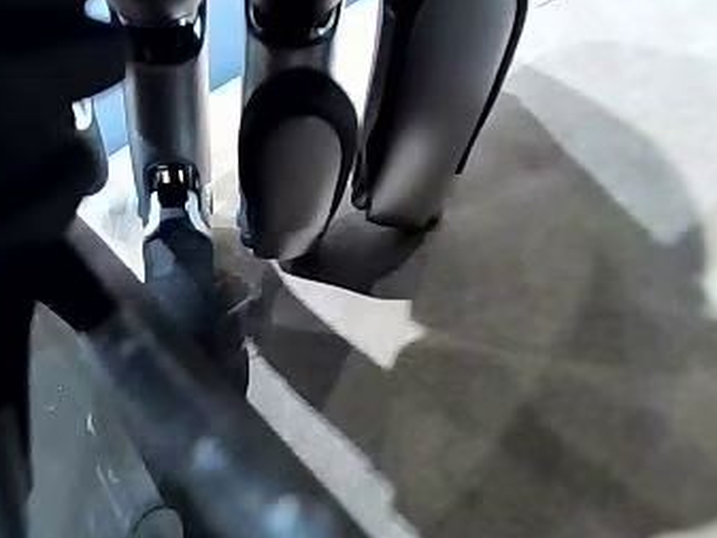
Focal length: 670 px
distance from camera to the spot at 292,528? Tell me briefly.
Roughly 9.7 cm.
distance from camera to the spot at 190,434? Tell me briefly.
Roughly 10.7 cm.
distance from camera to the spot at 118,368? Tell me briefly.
Roughly 11.6 cm.
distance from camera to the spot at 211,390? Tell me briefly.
Roughly 11.4 cm.
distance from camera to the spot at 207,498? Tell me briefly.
Roughly 10.2 cm.
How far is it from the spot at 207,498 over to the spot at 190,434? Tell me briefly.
About 1.1 cm apart.
